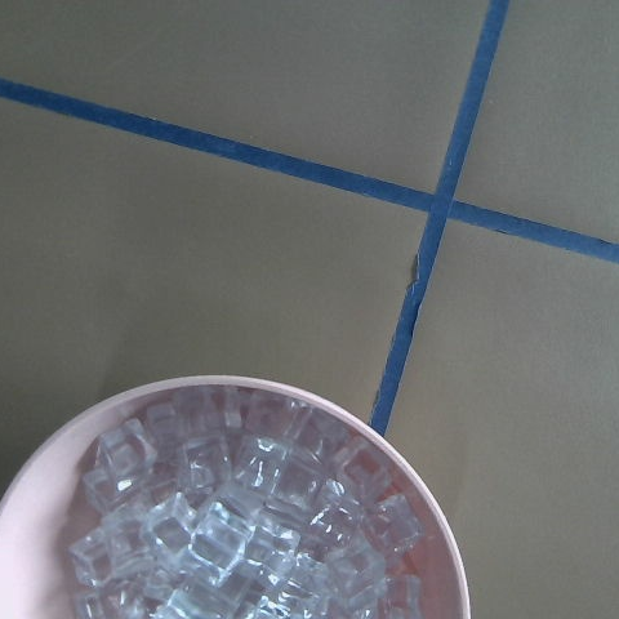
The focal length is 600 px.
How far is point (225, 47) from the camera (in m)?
0.324
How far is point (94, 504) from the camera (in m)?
0.287
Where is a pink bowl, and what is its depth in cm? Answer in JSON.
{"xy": [26, 574], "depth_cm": 26.6}
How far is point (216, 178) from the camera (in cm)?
32.8
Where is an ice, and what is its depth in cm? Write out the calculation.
Pixel: (89, 553)
Edges: (85, 537), (100, 586)
Apparent size = √((100 - 85)² + (586 - 537)²) = 51 px
True size ≈ 2.4 cm
Depth = focal length · true size / apparent size = 600 · 2.4 / 51 = 28.2 cm
